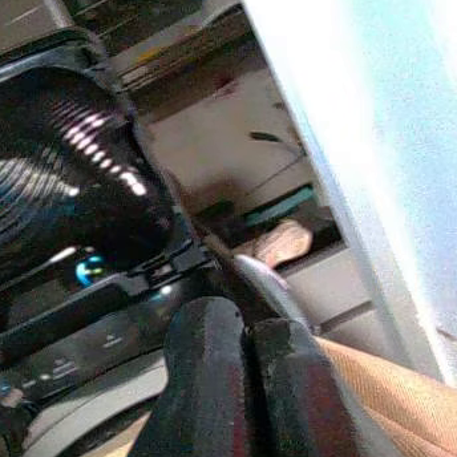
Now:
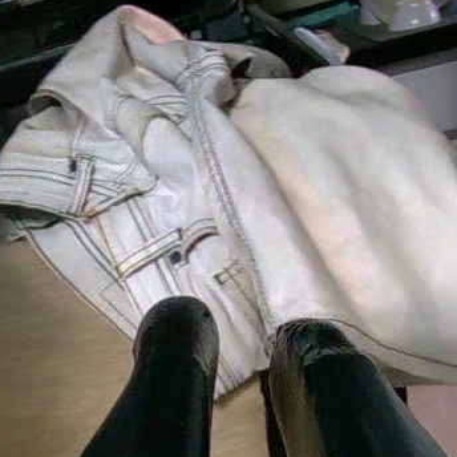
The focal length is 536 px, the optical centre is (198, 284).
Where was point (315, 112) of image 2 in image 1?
hidden
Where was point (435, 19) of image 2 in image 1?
hidden
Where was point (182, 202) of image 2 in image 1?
hidden
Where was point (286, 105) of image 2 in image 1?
hidden
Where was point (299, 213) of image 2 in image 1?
hidden
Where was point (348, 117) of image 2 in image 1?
hidden
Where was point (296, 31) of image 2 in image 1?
[234, 259]
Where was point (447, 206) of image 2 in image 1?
hidden
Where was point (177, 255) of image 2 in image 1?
out of view
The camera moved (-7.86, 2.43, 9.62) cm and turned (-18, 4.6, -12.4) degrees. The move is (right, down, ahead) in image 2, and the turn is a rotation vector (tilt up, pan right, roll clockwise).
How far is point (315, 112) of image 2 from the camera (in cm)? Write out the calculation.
In image 1: hidden, so can't triangulate
Depth: about 36.3 cm
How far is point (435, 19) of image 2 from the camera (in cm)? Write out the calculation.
In image 1: hidden, so can't triangulate
Depth: about 95.1 cm
